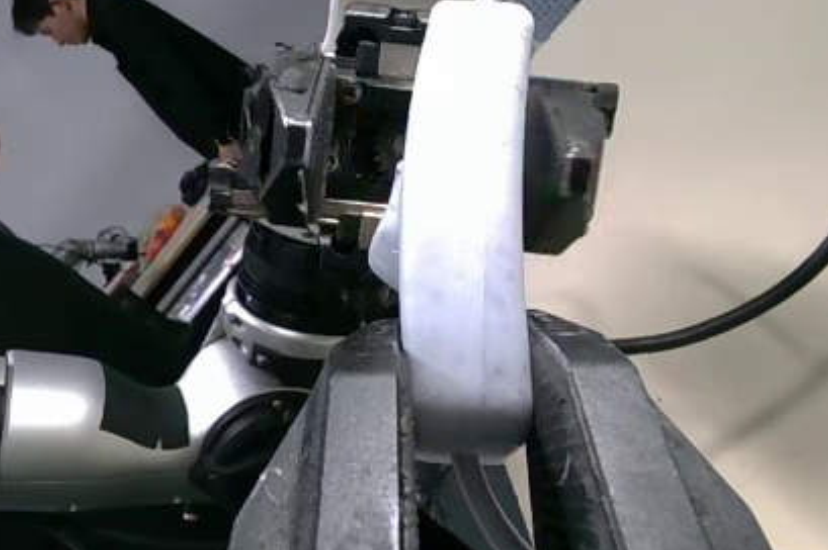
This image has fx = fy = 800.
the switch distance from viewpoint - 9 cm
